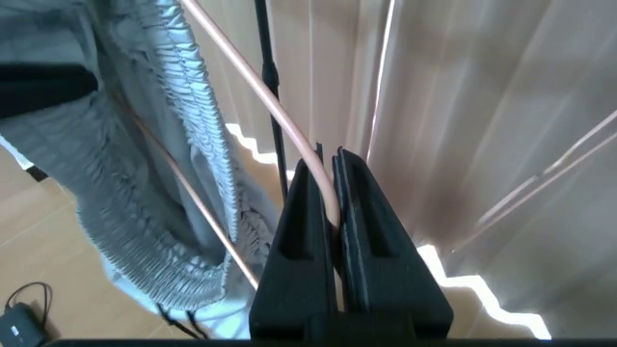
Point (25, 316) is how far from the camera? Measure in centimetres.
111.9 cm from the camera.
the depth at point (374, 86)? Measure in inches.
Depth: 29.5 in.
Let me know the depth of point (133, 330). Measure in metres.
The depth is 1.107 m.
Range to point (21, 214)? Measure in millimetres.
Maybe 1473 mm.
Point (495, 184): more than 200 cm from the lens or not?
no
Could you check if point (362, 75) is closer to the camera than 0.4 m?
no
